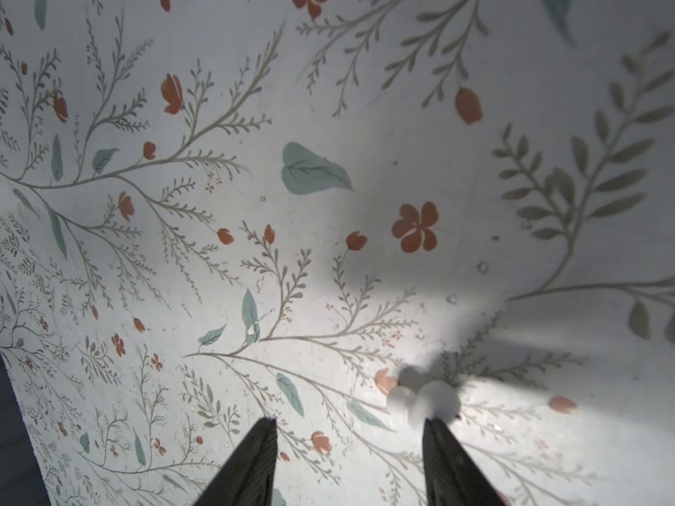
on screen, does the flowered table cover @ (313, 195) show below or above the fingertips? above
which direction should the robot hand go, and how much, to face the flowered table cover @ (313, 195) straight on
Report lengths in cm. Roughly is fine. left 2 / up 6
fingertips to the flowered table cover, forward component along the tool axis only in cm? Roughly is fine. 5
